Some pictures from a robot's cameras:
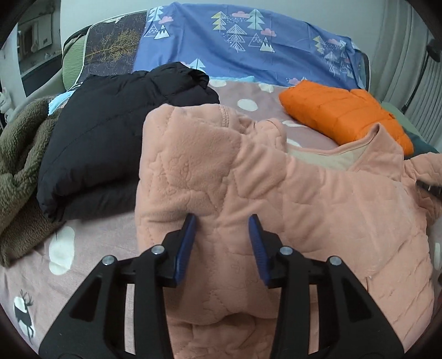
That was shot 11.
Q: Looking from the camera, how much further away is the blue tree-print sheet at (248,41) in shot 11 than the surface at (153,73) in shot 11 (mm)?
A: 496 millimetres
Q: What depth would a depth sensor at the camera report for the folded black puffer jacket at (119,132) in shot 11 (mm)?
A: 128 millimetres
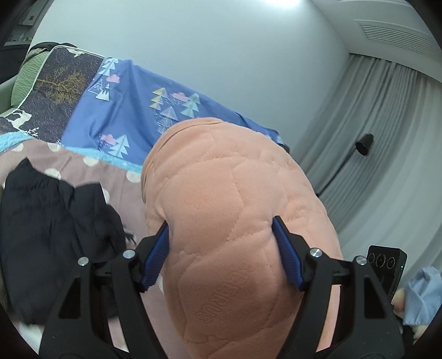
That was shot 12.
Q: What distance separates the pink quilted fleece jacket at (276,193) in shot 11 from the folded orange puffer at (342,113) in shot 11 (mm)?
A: 279 millimetres
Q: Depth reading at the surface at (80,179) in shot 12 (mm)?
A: 411 millimetres
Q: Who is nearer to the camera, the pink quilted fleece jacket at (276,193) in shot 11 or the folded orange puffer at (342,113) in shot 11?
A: the pink quilted fleece jacket
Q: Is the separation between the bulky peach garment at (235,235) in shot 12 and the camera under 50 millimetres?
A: no
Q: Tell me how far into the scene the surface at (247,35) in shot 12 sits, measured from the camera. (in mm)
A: 903 millimetres
